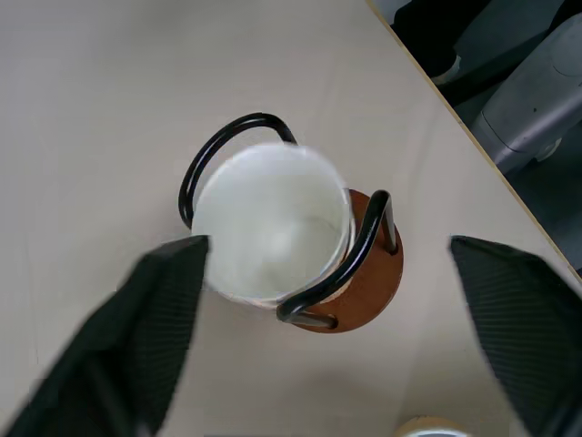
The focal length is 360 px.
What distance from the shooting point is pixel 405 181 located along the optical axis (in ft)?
0.86

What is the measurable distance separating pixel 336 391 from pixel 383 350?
0.133ft

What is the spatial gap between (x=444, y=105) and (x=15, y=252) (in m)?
0.40

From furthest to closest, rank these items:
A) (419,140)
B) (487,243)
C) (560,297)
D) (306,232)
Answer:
(419,140) > (306,232) > (487,243) > (560,297)

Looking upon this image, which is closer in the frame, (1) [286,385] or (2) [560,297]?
(2) [560,297]

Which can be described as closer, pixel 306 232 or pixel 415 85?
pixel 306 232

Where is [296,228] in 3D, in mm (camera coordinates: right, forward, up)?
(3, 209, -5)

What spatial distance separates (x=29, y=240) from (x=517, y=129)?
55.8 cm

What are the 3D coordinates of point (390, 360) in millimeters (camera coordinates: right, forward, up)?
(63, 228, -91)

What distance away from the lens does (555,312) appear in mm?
64

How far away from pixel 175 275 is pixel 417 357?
7.68 inches

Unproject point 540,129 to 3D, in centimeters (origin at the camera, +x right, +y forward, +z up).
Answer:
(30.2, 42.9, 10.9)

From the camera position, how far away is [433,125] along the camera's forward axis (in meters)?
0.27

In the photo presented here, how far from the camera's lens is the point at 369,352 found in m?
0.23

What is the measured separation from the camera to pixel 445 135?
0.26 m

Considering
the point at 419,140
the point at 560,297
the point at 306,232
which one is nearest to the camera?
the point at 560,297

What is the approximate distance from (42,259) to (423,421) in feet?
1.10

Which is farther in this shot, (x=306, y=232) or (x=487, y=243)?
(x=306, y=232)

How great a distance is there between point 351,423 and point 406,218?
5.52 inches

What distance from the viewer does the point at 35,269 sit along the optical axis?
1.057 feet

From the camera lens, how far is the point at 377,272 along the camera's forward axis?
0.778 ft

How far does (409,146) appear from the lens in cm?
26.8

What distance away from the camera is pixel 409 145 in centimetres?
26.8
